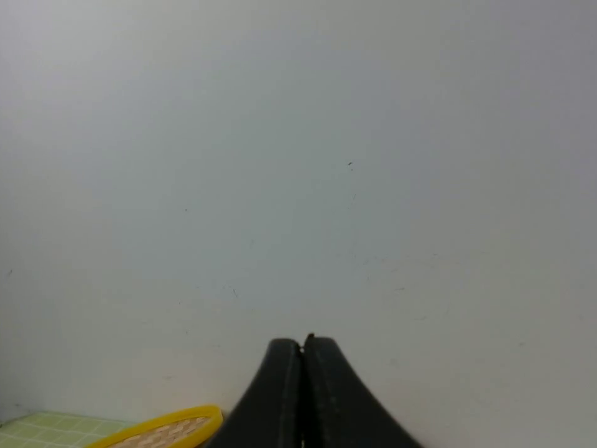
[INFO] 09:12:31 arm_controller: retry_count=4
the depth at the wall at (271,155) in inches?
Approximately 29.4 inches.
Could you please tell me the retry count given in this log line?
4 retries
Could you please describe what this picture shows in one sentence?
A mostly bare, pale wall fills the view, with a dark gripper at the bottom centre and part of a yellow-rimmed object and a greenish surface at the lower left.
Depth estimate for the surface at (10,233), please. Give it in inches.
Maybe 39.4 inches.
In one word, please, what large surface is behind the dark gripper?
Wall
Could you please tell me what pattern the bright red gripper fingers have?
The gripper is black, not red.
